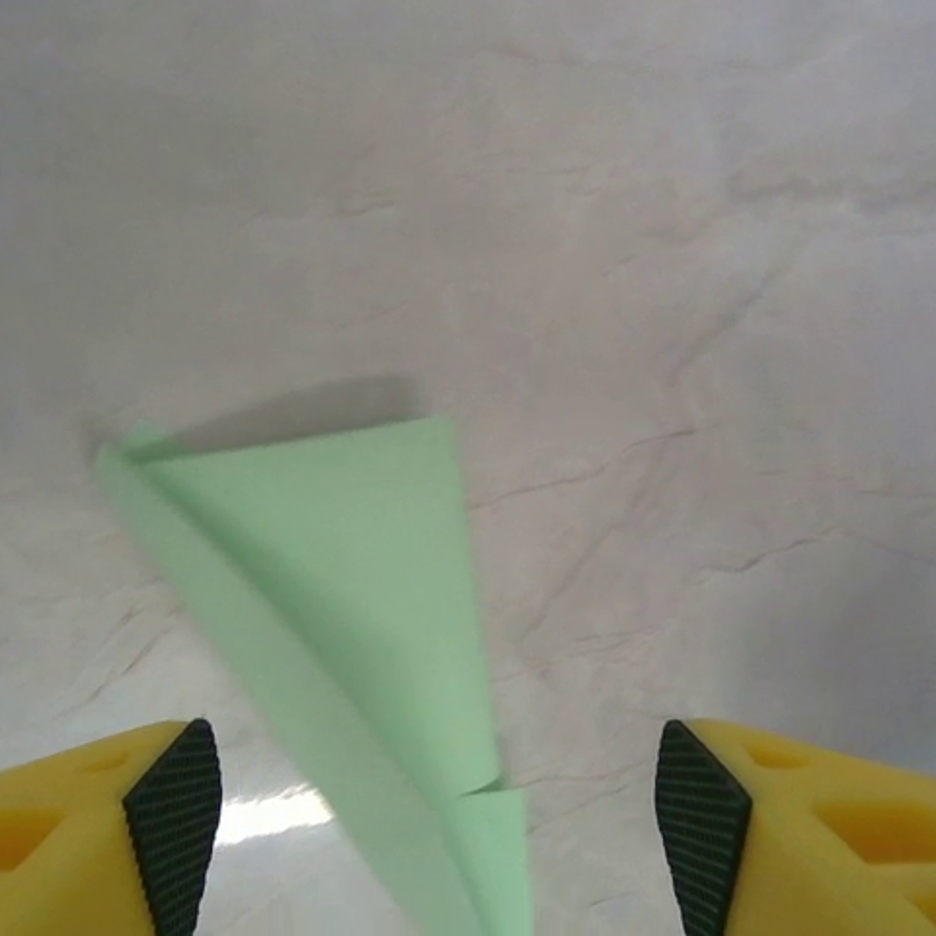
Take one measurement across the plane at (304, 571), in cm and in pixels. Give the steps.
Actual size ≈ 12.9 cm
Endpoints: (264, 407), (381, 878)
Apparent size = √((381 − 264)² + (878 − 407)²) = 485 px
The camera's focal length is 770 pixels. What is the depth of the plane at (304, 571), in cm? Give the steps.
Depth = focal length × actual size ÷ apparent size = 770 × 12.9 ÷ 485 = 20.5 cm
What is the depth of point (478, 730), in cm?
21.6
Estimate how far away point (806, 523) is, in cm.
27.2
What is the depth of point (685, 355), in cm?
24.3
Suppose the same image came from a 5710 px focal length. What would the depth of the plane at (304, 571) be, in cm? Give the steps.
Depth = focal length × actual size ÷ apparent size = 5710 × 12.9 ÷ 485 = 151.9 cm
